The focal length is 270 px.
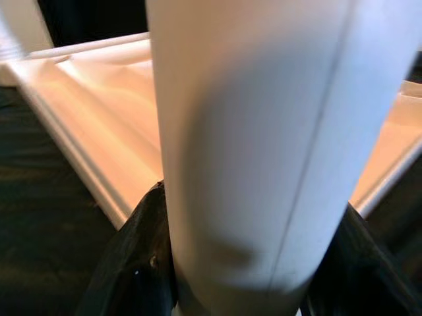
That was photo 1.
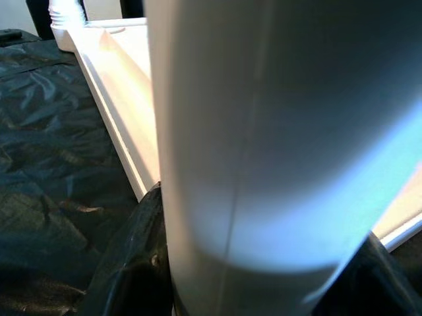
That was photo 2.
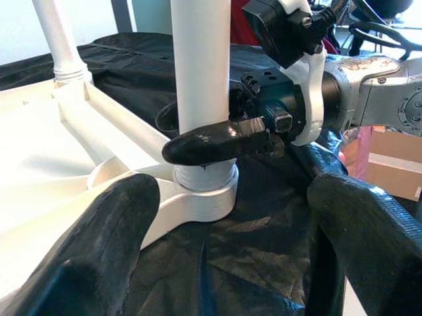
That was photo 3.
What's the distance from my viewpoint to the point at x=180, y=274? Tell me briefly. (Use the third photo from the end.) About 6.3 cm.
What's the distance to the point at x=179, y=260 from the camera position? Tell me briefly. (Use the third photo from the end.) 6.2 cm or so.
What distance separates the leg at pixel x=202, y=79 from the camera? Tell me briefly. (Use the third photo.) About 16.9 cm from the camera.
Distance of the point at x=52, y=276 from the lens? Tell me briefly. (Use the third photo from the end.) It's about 15.3 cm away.
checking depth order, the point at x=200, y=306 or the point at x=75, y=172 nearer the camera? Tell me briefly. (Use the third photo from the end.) The point at x=200, y=306, I think.
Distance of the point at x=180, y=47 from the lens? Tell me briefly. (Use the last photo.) Its depth is about 16.2 cm.
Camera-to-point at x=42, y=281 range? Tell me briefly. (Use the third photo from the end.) The depth is 15.0 cm.
